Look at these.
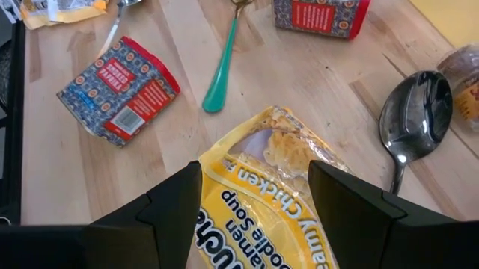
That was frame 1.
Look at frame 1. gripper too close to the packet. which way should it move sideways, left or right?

right

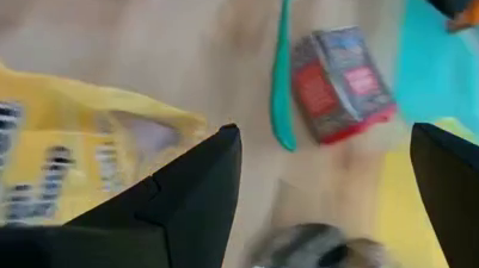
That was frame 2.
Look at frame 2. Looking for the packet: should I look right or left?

left

